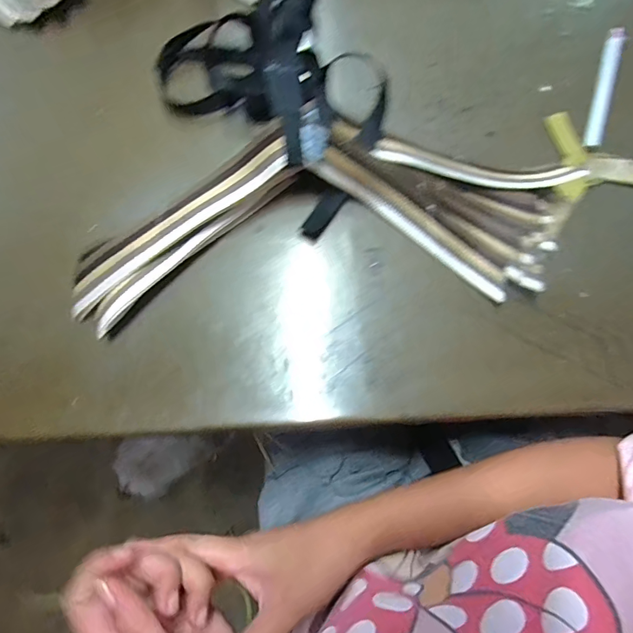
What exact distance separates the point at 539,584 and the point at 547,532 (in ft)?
0.101

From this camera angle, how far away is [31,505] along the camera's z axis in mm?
981

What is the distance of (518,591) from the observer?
211mm

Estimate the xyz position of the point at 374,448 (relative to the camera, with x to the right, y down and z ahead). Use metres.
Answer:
(0.059, 0.136, 0.436)

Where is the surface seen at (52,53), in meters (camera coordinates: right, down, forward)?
(-0.243, -0.242, 0.390)

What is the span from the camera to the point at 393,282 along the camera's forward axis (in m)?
0.345

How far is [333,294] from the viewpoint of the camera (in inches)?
13.41

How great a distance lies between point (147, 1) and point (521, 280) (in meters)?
0.431

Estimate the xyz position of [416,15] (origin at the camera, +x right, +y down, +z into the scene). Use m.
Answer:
(0.095, -0.285, 0.403)

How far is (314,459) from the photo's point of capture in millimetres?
433

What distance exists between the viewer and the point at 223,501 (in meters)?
0.881

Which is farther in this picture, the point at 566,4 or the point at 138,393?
the point at 566,4

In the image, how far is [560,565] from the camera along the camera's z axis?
0.207 m

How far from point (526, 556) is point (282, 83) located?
349 millimetres

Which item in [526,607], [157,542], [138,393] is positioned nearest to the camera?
[526,607]

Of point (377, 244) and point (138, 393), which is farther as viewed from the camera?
point (377, 244)

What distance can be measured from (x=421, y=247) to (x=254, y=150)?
152mm

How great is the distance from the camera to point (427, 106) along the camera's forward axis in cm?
38.2

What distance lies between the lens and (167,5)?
1.344ft

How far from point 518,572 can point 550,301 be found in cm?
20.5

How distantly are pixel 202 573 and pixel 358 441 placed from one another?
214 millimetres

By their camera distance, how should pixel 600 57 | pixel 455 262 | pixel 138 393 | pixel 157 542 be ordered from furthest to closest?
pixel 600 57, pixel 455 262, pixel 138 393, pixel 157 542

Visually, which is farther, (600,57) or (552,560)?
(600,57)
